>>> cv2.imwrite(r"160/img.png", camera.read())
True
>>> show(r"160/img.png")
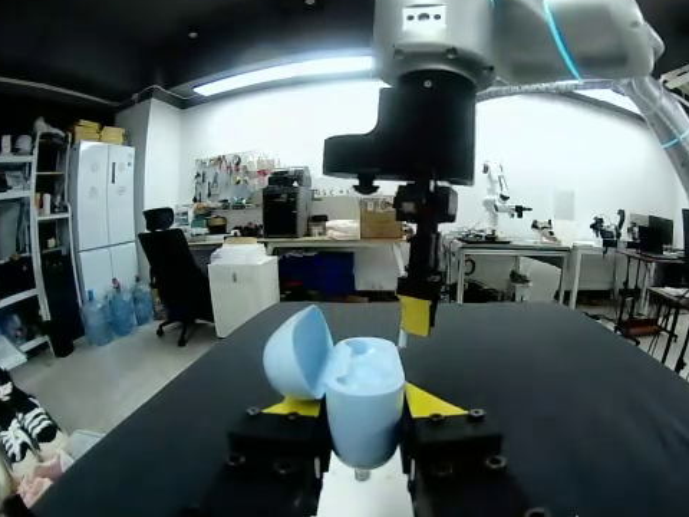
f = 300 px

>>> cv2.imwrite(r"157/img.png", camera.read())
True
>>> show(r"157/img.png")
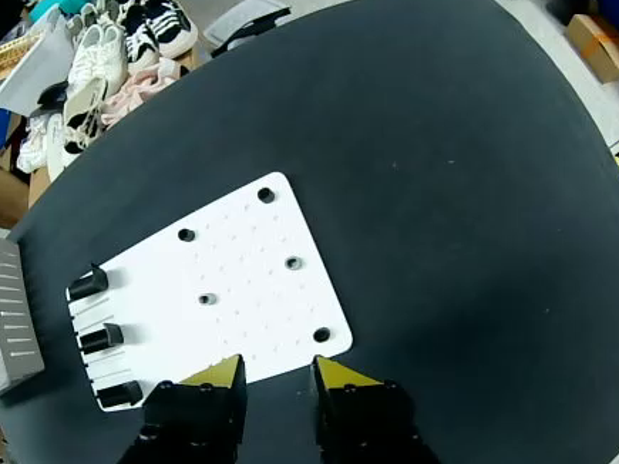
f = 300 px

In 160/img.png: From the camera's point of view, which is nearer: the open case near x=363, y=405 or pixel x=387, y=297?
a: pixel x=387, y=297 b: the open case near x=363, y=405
b
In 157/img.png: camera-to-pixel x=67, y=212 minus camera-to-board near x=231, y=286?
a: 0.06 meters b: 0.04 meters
a
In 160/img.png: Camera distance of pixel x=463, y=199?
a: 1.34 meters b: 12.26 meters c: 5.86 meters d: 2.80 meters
d
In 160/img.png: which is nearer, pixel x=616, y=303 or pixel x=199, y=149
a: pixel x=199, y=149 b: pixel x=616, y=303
b
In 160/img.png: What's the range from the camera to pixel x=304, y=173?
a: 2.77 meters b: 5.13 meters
a
